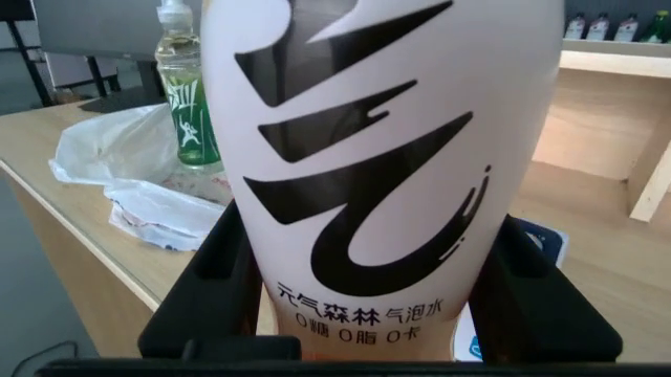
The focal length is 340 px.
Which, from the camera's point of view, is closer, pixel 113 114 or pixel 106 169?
pixel 106 169

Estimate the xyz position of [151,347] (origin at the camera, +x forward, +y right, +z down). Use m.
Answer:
(0.065, -0.035, 0.030)

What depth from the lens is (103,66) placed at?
0.932m

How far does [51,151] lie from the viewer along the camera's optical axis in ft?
1.929

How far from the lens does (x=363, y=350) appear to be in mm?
83

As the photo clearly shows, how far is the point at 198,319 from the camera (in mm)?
71

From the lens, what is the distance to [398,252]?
6.8cm

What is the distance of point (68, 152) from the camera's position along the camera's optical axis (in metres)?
0.419

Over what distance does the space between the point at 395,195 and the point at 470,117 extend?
0.058 feet

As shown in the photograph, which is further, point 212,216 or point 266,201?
point 212,216

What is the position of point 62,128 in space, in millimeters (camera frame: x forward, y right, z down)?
(681, -541, -120)

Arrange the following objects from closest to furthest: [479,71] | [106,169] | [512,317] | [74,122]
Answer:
[479,71]
[512,317]
[106,169]
[74,122]

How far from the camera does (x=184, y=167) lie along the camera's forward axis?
0.501 meters

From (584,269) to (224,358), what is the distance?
38.6 centimetres

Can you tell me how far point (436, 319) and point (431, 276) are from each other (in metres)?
0.017

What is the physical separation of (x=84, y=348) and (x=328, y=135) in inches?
65.08

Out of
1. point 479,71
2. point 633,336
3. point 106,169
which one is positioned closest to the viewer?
point 479,71

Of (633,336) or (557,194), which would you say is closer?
(633,336)

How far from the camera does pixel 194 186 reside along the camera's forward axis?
1.534 feet

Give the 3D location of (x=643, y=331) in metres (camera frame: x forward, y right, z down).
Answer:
(0.277, 0.250, 0.116)

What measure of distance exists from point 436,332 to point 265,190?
56 mm

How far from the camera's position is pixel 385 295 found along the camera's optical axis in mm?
74

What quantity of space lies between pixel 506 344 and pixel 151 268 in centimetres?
34.5
